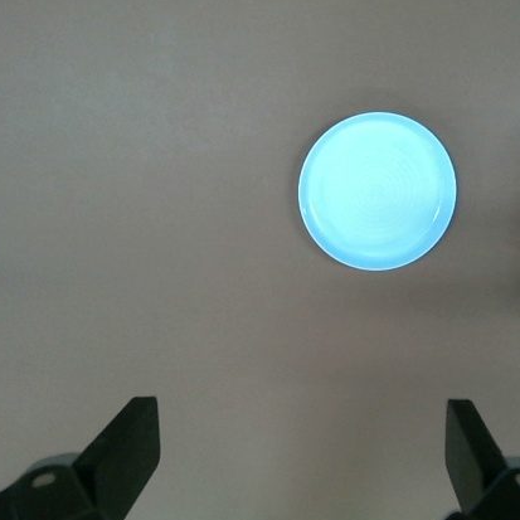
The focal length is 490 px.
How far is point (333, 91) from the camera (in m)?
0.570
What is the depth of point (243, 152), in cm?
57.9
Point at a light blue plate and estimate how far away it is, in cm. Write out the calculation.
Location: (377, 186)
Endpoints: (321, 247), (433, 134)
Apparent size = √((433 − 321)² + (247 − 134)²) = 159 px
Actual size ≈ 18.6 cm
Depth = focal length × actual size ÷ apparent size = 490 × 18.6 ÷ 159 = 57.3 cm
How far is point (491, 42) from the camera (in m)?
0.565
